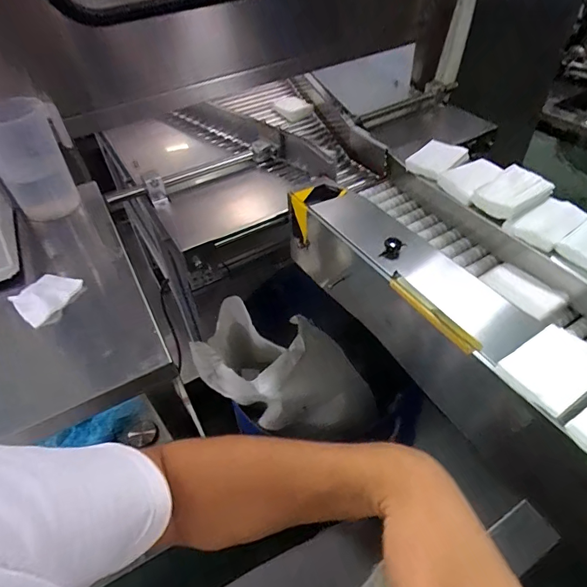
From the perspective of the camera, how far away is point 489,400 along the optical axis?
104.0 cm

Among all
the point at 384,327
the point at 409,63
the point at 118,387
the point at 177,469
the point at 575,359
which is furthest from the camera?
the point at 409,63

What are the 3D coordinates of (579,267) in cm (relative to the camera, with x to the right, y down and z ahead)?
(38.8, -3.6, 57.1)

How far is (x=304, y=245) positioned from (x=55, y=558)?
23.65 inches

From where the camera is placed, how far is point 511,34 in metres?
1.03

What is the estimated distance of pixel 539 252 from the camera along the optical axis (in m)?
0.60

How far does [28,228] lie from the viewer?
0.69 metres

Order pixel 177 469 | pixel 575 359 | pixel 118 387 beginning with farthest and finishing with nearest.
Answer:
pixel 118 387 > pixel 575 359 > pixel 177 469

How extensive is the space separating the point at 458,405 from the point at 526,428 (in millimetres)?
162

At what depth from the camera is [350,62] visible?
1028mm

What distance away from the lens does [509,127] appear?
4.112 ft

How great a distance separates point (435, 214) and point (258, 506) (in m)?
0.60

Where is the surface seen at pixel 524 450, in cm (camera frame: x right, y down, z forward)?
(56.3, 38.2, 102.4)

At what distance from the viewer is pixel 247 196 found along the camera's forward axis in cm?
86.3

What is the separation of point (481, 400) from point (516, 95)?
2.765ft

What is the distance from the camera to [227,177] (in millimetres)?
876

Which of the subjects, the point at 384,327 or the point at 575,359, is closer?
the point at 575,359

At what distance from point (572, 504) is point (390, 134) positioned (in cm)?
98.1

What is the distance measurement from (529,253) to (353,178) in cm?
38.8

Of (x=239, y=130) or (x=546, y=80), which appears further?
(x=546, y=80)

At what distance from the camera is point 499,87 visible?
113.2cm

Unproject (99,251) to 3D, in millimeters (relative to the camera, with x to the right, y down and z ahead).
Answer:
(-322, -70, 696)

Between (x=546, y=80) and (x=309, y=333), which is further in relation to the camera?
(x=546, y=80)
